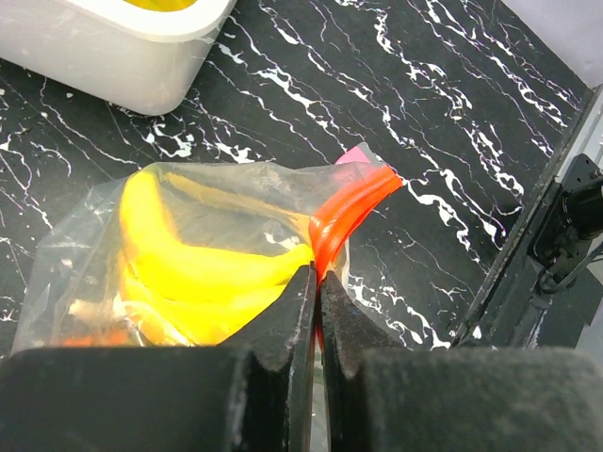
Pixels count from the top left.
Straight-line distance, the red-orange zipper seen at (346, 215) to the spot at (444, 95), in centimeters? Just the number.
41.6
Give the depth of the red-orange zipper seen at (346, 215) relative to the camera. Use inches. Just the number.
5.8
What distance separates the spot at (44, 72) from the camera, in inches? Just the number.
13.1
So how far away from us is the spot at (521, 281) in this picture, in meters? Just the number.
0.448
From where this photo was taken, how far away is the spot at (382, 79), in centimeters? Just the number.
47.3
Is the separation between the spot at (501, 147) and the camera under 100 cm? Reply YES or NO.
YES
